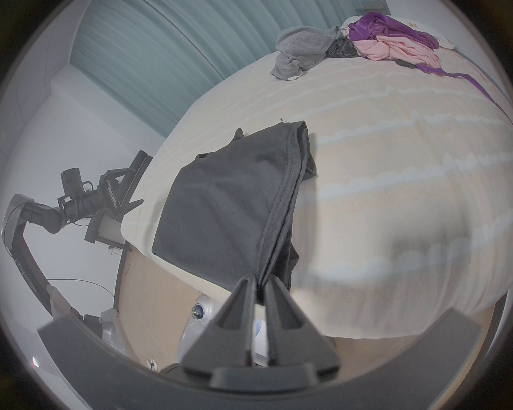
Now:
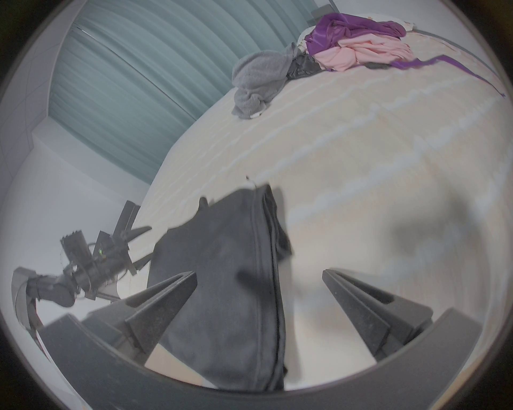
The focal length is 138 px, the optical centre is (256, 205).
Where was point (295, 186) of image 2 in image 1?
[320, 125]
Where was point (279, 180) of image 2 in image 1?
[308, 121]
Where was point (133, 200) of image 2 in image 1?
[146, 151]
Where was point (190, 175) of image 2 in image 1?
[222, 119]
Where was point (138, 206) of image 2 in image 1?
[151, 155]
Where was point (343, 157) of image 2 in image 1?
[358, 113]
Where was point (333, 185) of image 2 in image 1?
[348, 127]
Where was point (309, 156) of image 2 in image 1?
[334, 109]
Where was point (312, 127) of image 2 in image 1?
[340, 92]
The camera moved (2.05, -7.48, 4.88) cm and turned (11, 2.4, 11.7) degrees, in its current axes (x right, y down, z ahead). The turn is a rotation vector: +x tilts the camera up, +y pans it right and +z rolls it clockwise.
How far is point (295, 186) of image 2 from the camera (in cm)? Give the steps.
In image 1: (320, 125)
Lens distortion: too large to triangulate
Depth by eye: about 14.5 cm
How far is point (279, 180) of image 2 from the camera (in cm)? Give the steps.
In image 1: (308, 121)
Lens distortion: too large to triangulate
Depth by eye: about 16.3 cm
